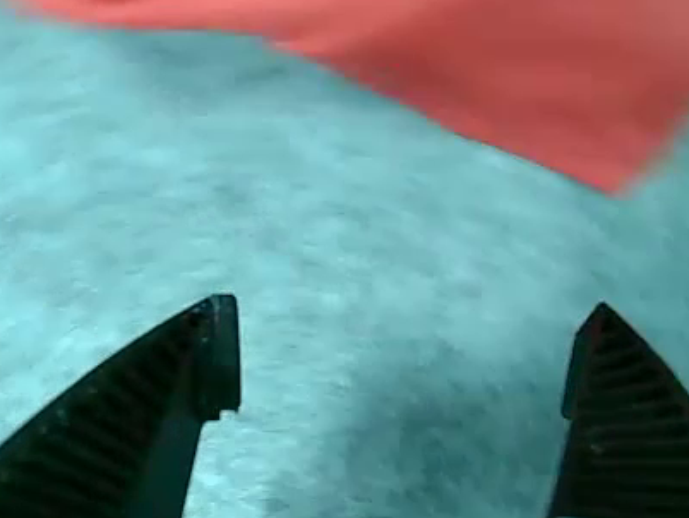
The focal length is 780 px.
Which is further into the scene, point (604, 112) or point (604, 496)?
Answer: Point (604, 112)
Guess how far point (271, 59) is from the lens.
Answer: 18.9 cm
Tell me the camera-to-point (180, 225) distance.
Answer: 20.3 cm
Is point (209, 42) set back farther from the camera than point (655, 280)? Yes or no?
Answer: No
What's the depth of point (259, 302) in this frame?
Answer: 21.3 cm
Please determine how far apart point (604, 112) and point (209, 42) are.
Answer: 10.1 cm
